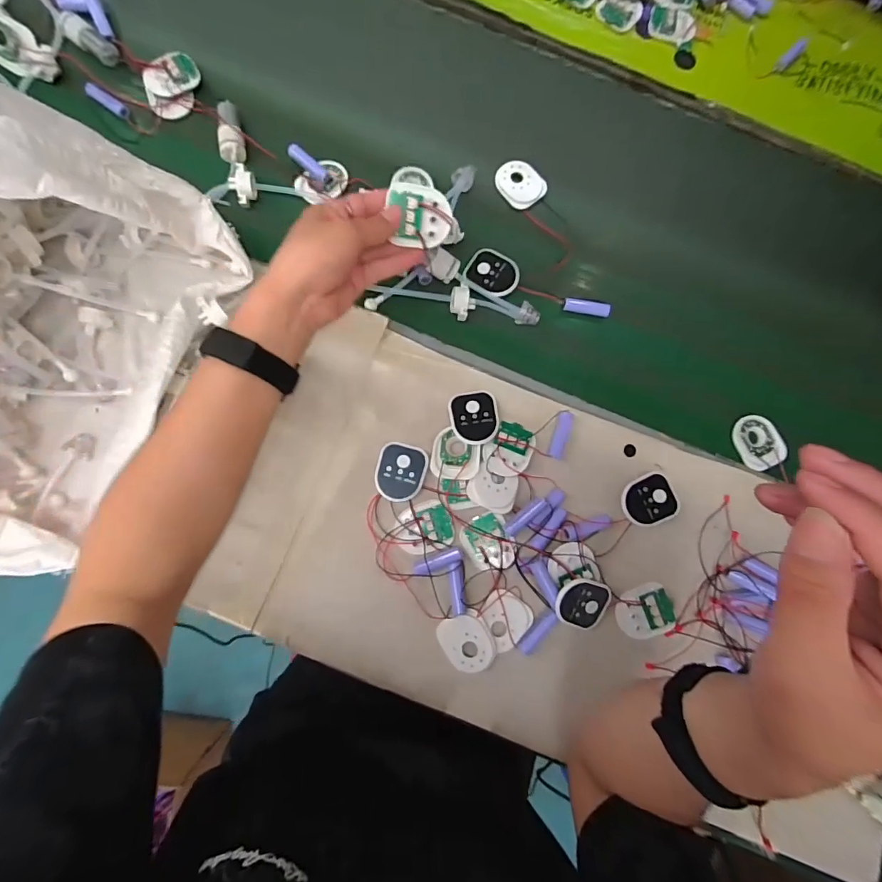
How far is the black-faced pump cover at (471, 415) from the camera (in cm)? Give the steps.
Edge pixels: (475, 392), (475, 445)
Actual span ≈ 5.5 cm
Apparent span = 445 - 392 = 53 px
Focal length ≈ 460 px
Depth = focal length · actual span / apparent span = 460 · 5.5 / 53 = 47.7 cm
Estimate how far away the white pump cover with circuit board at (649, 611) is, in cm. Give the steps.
Edge pixels: (614, 614), (676, 614)
Actual span ≈ 6.1 cm
Apparent span = 676 - 614 = 62 px
Depth = focal length · actual span / apparent span = 460 · 6.1 / 62 = 45.3 cm
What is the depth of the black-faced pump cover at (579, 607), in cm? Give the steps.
Edge pixels: (554, 604), (610, 604)
Actual span ≈ 5.3 cm
Apparent span = 610 - 554 = 56 px
Depth = focal length · actual span / apparent span = 460 · 5.3 / 56 = 43.5 cm
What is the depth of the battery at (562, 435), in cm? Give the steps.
Edge pixels: (567, 411), (554, 459)
Actual span ≈ 5.1 cm
Apparent span = √((567 - 554)² + (459 - 411)²) = 50 px
Depth = focal length · actual span / apparent span = 460 · 5.1 / 50 = 46.9 cm
